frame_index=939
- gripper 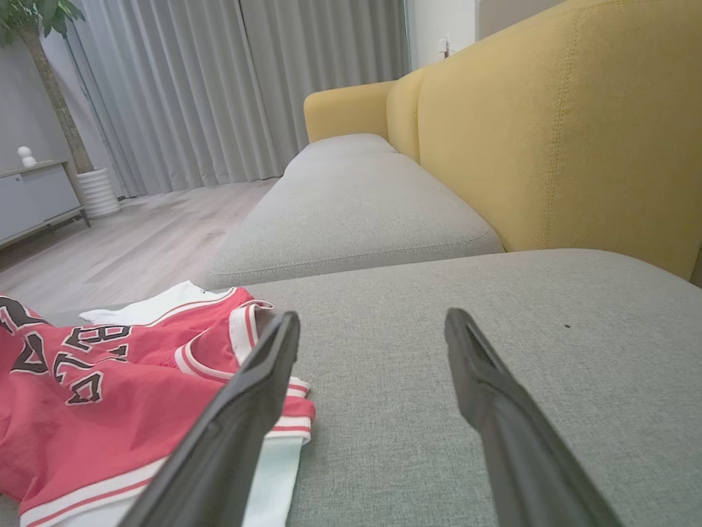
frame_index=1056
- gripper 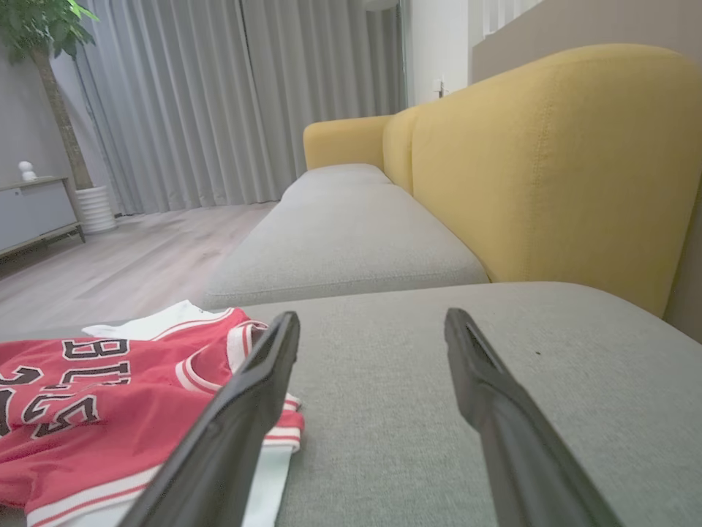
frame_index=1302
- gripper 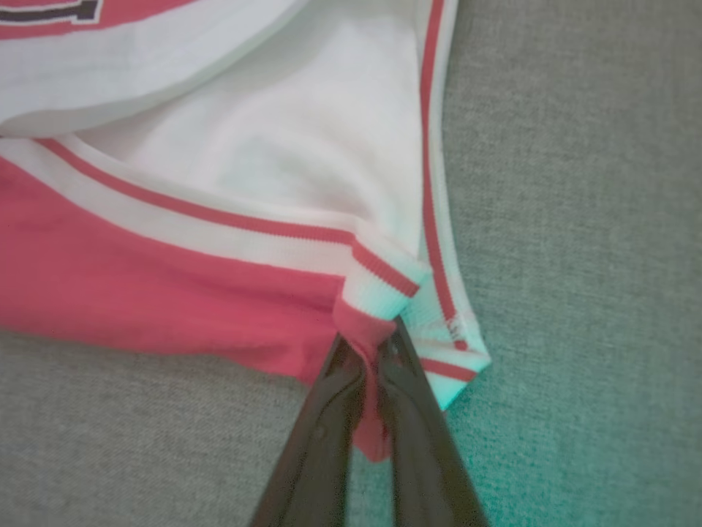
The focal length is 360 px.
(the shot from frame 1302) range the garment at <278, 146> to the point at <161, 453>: 9.8 cm
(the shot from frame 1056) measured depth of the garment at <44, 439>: 25.3 cm
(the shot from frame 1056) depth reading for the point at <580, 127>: 53.7 cm
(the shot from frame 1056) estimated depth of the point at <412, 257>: 68.7 cm
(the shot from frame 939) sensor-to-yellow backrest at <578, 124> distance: 51.2 cm
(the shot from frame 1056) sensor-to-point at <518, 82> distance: 63.7 cm
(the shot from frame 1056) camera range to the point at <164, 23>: 342.0 cm
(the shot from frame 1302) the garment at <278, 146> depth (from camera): 10.9 cm
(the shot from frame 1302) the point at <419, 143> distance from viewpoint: 10.7 cm
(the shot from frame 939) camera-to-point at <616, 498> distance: 16.4 cm
